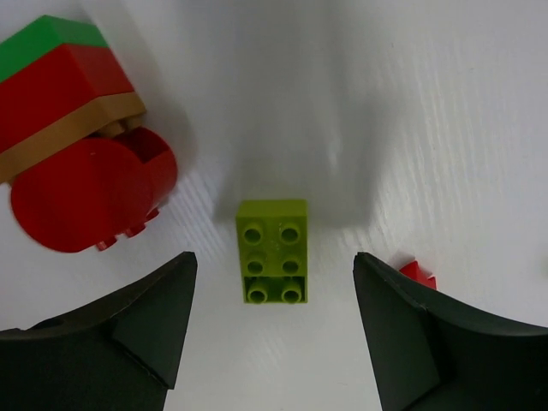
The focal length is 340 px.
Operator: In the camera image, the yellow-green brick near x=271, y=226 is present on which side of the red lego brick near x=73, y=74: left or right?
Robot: right
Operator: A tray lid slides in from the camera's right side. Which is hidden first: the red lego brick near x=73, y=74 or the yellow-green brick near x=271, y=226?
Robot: the yellow-green brick
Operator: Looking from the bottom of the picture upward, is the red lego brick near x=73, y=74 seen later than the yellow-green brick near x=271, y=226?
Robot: yes
